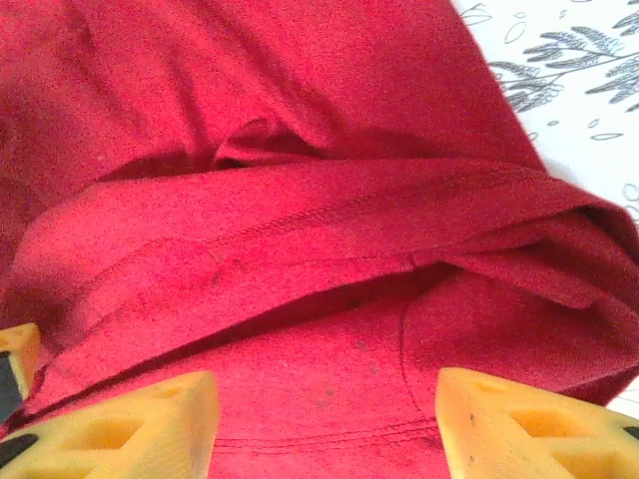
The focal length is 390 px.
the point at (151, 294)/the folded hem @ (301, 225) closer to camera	the folded hem @ (301, 225)
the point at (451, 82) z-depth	15.3cm
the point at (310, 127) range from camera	17.5cm
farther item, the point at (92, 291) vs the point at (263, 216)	the point at (92, 291)
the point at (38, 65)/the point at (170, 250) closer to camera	the point at (170, 250)
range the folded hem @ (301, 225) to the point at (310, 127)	4.8cm
